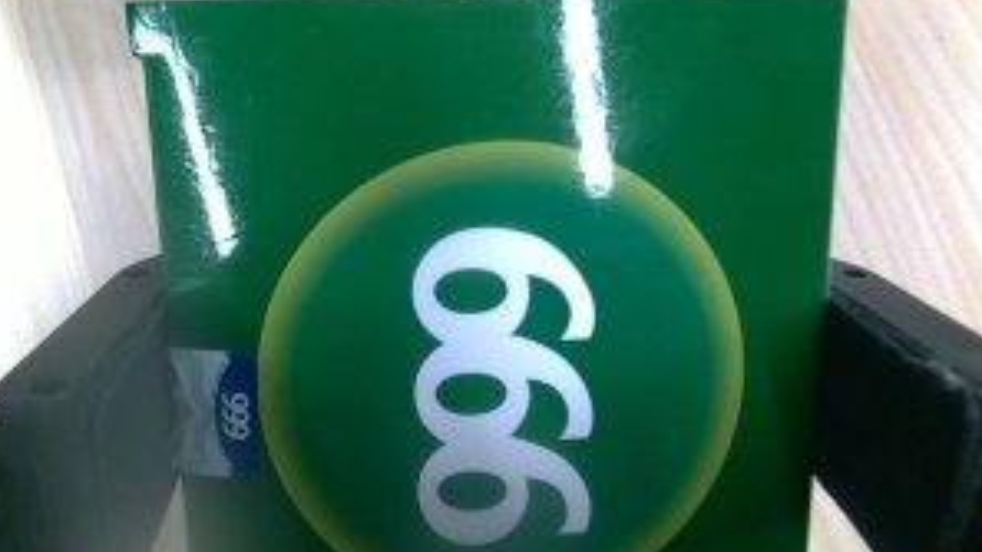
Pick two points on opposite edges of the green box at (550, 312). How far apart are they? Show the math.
Physical size: about 7.3 cm
Edges: (170, 317), (821, 310)
Apparent size = sqrt((821 - 170)^2 + (317 - 310)^2) = 651 px
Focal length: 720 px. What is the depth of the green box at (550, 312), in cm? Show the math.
Depth = focal length * physical size / apparent size = 720 * 7.3 / 651 = 8.1 cm
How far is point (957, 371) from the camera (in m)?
0.07
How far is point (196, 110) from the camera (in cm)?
7.7
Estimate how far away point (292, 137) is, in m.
0.08
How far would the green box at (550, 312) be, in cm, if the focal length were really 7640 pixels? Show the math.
Depth = focal length * physical size / apparent size = 7640 * 7.3 / 651 = 85.7 cm
